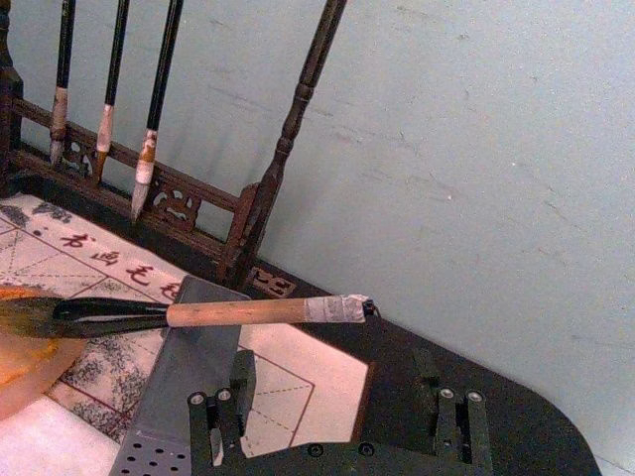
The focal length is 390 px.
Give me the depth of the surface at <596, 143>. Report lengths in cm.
33.5 centimetres from the camera.
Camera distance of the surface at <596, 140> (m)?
Somewhere near 0.334 metres.
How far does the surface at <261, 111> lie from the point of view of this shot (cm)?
The camera is 40.7 centimetres from the surface at <261, 111>.
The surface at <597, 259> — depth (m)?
0.369 metres, roughly.
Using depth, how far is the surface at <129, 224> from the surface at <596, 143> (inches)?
Just about 17.9 inches.
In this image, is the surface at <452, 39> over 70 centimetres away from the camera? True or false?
false
